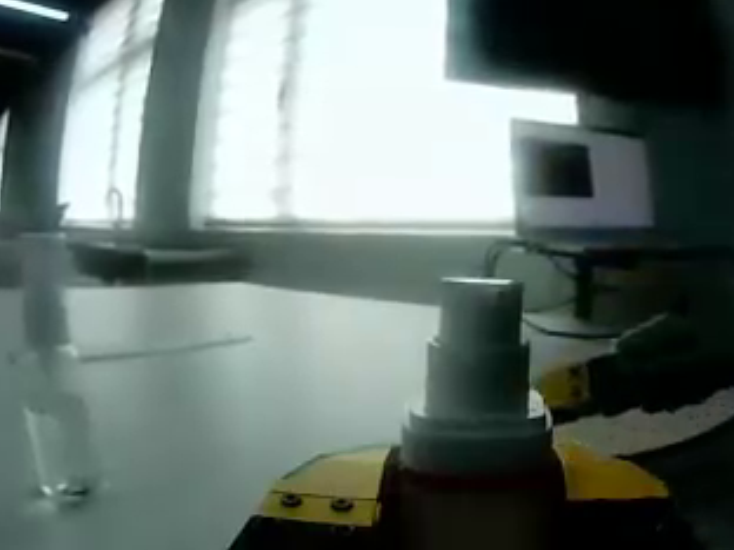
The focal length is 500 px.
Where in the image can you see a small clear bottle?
(50,398)

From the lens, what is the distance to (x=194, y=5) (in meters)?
2.324

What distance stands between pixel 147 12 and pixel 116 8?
27.48 inches

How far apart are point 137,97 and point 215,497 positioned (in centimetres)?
305.4

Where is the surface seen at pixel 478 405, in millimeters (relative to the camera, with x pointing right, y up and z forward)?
(21, -26, 93)

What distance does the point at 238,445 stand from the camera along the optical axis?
0.929 feet

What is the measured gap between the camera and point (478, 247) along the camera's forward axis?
4.410 ft

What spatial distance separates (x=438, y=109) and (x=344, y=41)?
1.747 ft

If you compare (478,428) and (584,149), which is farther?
(584,149)

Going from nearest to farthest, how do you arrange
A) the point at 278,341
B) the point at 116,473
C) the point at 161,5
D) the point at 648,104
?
1. the point at 116,473
2. the point at 278,341
3. the point at 648,104
4. the point at 161,5

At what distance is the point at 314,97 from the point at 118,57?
6.967 feet

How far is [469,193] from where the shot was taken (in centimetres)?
143.6

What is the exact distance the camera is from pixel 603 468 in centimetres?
8.8

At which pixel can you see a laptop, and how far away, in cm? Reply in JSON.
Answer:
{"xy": [582, 186], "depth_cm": 93.6}

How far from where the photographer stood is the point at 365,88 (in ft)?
5.441

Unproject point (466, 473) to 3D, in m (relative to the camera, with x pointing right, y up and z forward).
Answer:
(0.018, -0.038, 0.087)

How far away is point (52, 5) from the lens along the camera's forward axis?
302.9 cm

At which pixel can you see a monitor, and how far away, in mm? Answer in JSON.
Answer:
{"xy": [584, 15], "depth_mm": 844}

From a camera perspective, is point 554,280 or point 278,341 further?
point 554,280

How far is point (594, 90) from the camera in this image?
86.8 centimetres
